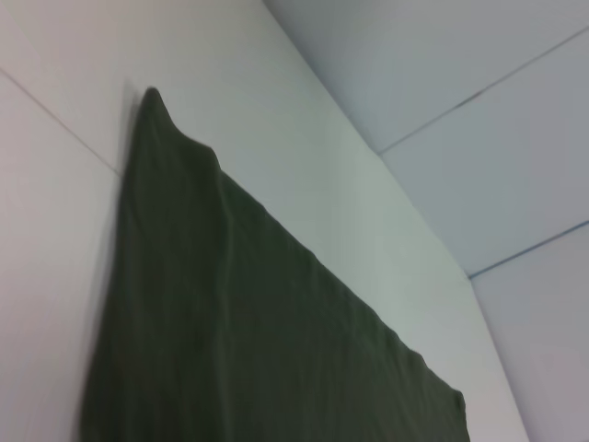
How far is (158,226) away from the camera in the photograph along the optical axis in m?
0.313

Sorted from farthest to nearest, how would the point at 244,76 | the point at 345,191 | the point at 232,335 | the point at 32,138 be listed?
the point at 345,191, the point at 244,76, the point at 232,335, the point at 32,138

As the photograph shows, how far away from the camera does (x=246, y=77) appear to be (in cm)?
57.8

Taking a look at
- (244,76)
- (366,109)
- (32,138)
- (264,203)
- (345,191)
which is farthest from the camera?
(366,109)

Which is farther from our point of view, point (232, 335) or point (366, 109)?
point (366, 109)

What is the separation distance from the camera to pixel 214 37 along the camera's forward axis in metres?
0.556

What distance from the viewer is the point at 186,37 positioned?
49.3 centimetres

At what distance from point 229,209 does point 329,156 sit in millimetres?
343

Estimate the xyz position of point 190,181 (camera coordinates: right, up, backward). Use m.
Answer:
(-0.063, 0.027, -0.359)

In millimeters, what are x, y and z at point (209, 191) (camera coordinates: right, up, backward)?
(-52, 22, -371)

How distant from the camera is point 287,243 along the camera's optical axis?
1.476 feet

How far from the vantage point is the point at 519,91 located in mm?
893

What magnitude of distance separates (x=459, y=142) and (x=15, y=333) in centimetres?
85.6

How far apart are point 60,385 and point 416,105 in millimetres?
788

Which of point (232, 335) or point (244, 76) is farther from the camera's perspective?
point (244, 76)

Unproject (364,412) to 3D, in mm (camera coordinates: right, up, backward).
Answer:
(58, -143, -429)

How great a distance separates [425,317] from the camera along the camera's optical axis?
72.2 centimetres

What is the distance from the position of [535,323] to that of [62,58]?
95.1cm

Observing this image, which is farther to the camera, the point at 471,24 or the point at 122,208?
the point at 471,24

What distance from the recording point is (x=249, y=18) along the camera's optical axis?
2.290ft

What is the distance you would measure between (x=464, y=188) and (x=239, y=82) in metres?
0.590

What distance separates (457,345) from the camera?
2.622 feet

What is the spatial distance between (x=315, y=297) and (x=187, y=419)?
0.677 ft
